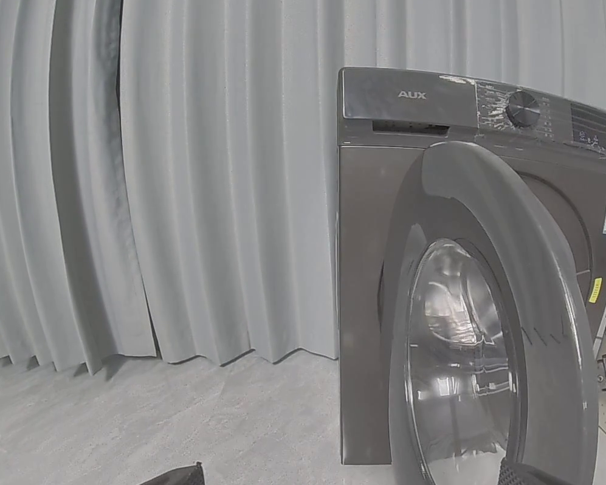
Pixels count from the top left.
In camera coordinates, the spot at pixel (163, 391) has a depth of 987 millimeters.
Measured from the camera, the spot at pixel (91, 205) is 995 millimeters away.
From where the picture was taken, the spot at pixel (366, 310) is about 536 millimeters away.
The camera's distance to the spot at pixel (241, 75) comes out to 928 millimeters.
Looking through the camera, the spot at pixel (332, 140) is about 939 millimeters away.
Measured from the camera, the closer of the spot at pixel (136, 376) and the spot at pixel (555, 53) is the spot at pixel (555, 53).
